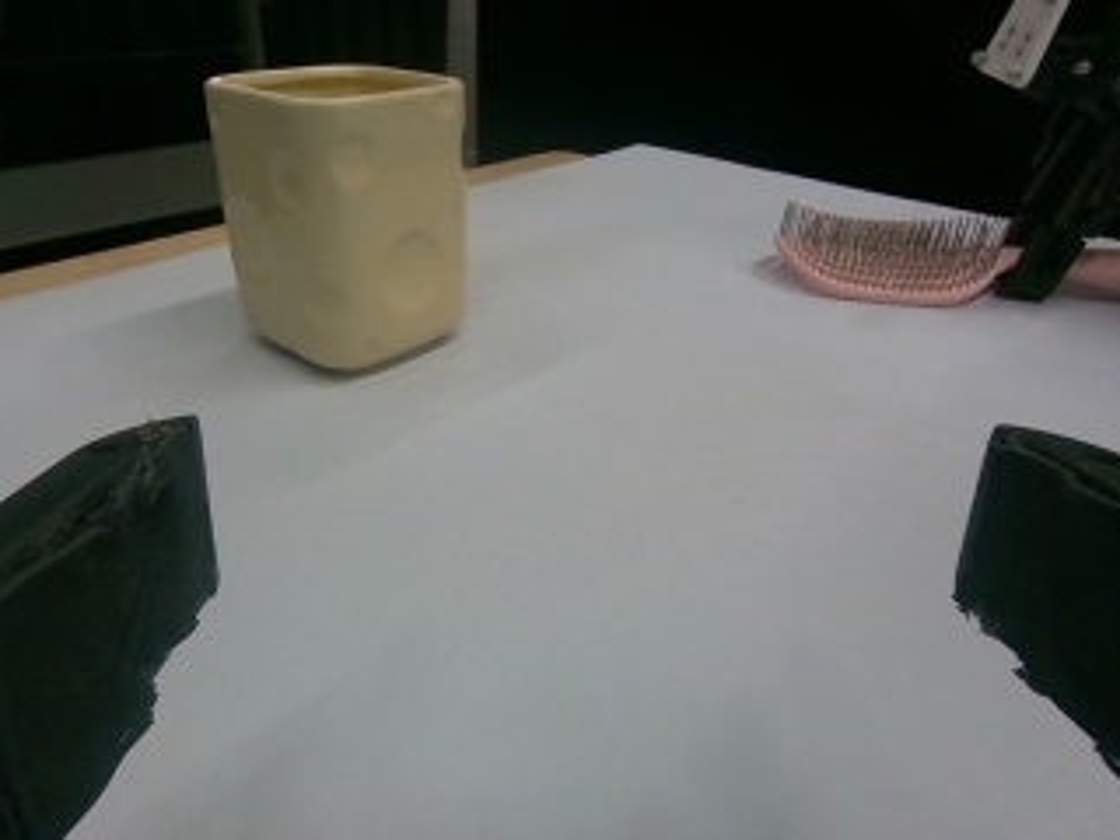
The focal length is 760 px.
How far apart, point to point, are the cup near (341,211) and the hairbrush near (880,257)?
distance from the cup near (341,211) to the hairbrush near (880,257) is roughly 30.8 centimeters

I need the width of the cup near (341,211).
For the cup near (341,211), the width is 9.7 centimeters.

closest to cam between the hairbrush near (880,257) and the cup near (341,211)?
Of the hairbrush near (880,257) and the cup near (341,211), the camera is closer to the cup.

